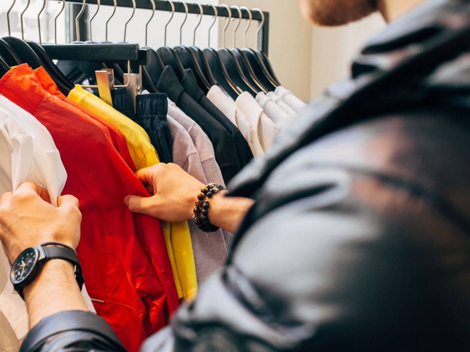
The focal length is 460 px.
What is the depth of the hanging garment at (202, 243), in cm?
99.4
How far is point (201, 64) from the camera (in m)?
1.262
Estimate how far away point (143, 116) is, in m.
0.957
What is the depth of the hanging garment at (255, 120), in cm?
119.6
